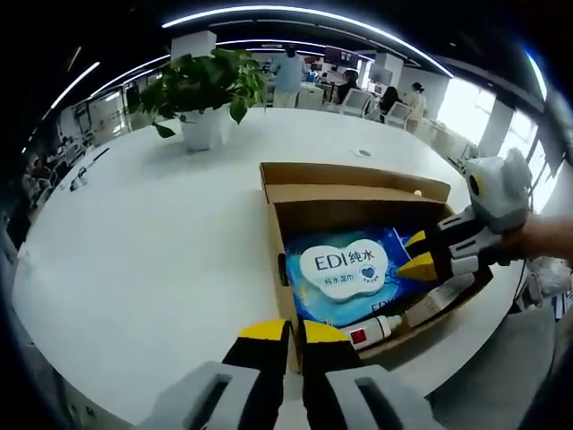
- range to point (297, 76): 193.4 cm
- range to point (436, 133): 303.1 cm
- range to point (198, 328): 17.4 cm
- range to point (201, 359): 15.1 cm
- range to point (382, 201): 21.6 cm
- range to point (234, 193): 33.3 cm
